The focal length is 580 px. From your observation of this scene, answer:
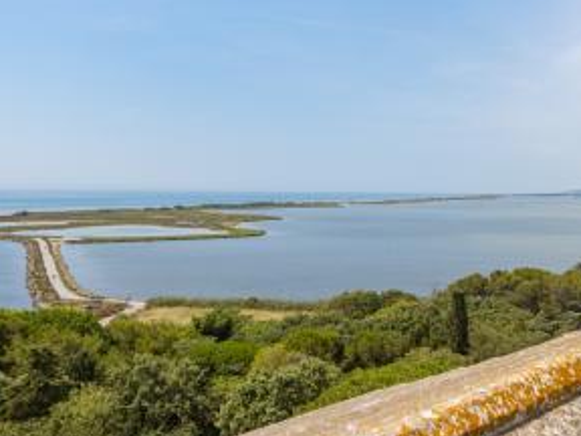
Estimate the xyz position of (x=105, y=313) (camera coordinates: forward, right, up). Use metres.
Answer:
(49.52, -13.35, -7.21)

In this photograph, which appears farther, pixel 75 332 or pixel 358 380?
pixel 75 332

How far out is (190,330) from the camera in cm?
3596

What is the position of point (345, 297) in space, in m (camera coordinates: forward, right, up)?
(46.28, 4.78, -6.31)

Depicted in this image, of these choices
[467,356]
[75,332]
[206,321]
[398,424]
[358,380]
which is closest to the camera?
[398,424]

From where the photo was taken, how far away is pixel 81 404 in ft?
58.0

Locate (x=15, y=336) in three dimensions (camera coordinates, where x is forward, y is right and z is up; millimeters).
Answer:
(30791, -12114, -5311)

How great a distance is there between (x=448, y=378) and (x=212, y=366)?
2200cm

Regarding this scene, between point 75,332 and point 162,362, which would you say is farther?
point 75,332

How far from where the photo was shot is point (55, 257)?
89149 mm

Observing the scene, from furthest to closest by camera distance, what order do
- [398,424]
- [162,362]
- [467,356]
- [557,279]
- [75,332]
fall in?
[557,279] → [75,332] → [467,356] → [162,362] → [398,424]

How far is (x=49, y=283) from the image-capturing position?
66.1 m

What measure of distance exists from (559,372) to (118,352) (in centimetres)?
2666

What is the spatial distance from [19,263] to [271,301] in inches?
1824

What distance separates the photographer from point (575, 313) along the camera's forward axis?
3721cm

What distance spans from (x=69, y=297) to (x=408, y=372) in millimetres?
45789

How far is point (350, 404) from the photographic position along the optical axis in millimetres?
4700

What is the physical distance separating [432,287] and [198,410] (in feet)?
142

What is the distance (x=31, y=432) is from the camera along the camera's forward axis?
15988mm

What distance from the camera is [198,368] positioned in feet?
69.7

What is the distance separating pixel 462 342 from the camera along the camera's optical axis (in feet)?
91.9

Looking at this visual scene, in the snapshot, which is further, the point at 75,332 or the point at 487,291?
the point at 487,291

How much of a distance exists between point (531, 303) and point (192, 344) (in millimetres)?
27257
